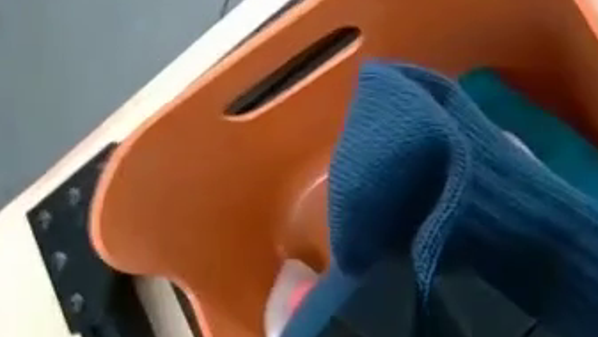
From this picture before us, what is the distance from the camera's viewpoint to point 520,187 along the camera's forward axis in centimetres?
10.3

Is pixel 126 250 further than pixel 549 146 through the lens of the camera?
Yes

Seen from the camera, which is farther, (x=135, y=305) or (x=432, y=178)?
(x=135, y=305)

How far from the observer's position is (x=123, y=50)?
4.821 ft

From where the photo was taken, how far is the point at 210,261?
0.206 m

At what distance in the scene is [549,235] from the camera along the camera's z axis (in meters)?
0.103

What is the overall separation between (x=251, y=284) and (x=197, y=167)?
5.4 cm

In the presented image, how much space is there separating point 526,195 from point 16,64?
1.793 meters

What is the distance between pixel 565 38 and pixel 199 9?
1.307m

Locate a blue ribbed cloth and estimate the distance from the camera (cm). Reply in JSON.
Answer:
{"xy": [554, 252], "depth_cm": 10.3}

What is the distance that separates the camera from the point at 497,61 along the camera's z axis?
0.535 ft

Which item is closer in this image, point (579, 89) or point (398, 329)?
point (398, 329)

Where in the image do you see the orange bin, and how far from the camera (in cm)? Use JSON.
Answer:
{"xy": [199, 181], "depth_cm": 19.4}

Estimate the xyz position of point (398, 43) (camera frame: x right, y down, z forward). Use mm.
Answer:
(28, -35, 161)

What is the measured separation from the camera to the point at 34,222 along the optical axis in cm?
28.3

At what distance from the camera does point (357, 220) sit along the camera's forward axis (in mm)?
117

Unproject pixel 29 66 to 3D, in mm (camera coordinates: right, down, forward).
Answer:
(-723, -275, 1648)

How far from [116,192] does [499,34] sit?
120mm

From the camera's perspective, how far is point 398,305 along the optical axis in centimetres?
7.8
